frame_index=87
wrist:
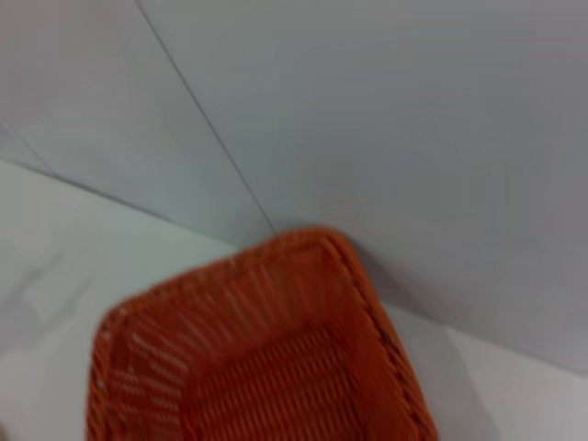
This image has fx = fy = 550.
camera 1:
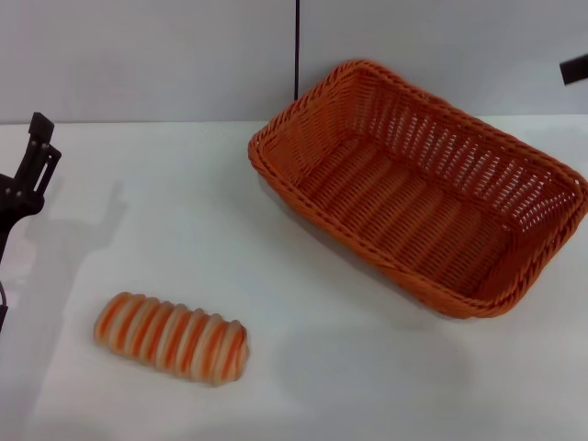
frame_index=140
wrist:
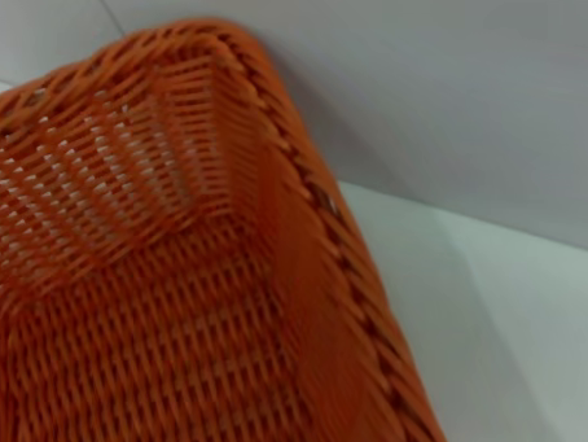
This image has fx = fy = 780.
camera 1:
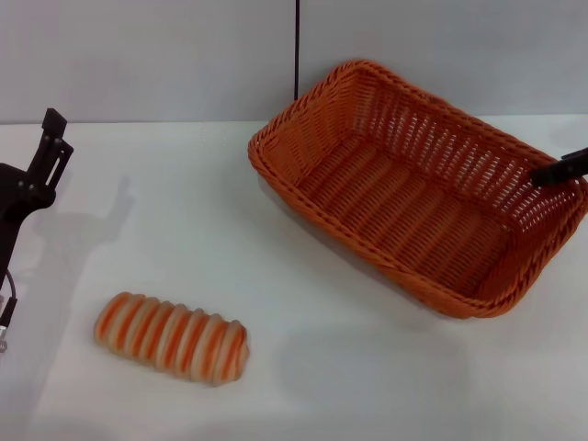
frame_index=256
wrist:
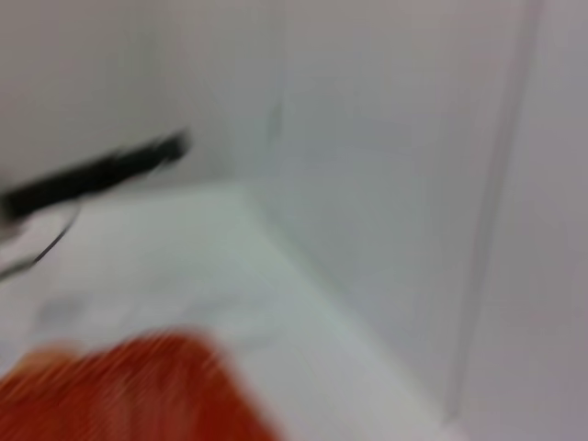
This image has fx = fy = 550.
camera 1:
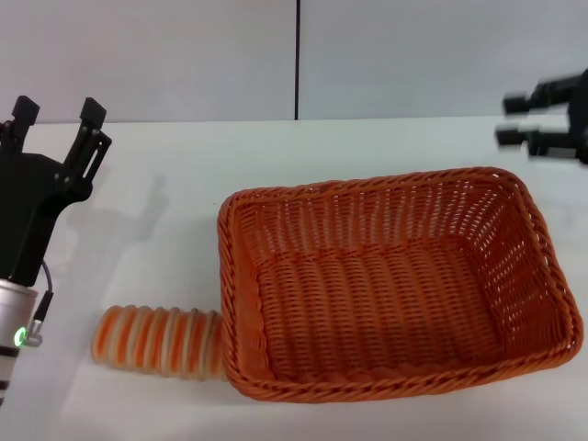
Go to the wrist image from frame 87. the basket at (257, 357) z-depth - 45.1 cm
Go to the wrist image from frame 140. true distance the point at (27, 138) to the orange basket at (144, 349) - 10.0 cm
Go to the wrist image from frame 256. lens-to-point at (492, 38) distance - 35.4 cm
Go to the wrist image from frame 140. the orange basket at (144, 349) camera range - 33.9 cm
